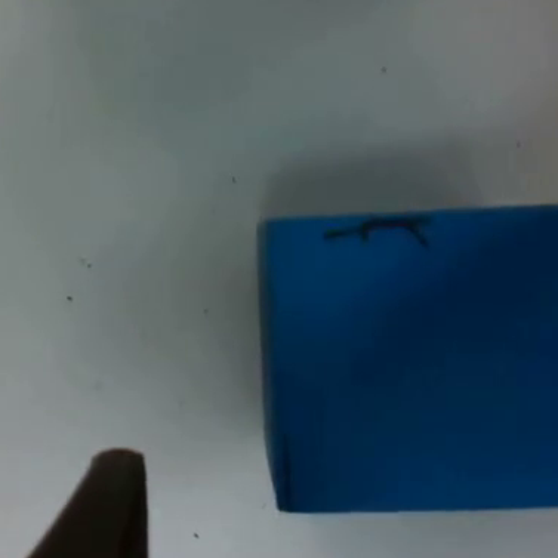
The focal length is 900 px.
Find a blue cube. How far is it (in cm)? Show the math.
Pixel: (424, 332)
Edges: (418, 214), (430, 510)
Apparent span = √((430 − 418)² + (510 − 214)²) = 296 px
Physical span ≈ 4.6 cm
Depth = focal length × physical span / apparent span = 900 × 4.6 / 296 = 14.0 cm
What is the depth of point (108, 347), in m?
0.19
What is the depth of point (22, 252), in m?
0.19
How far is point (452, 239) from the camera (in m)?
0.14
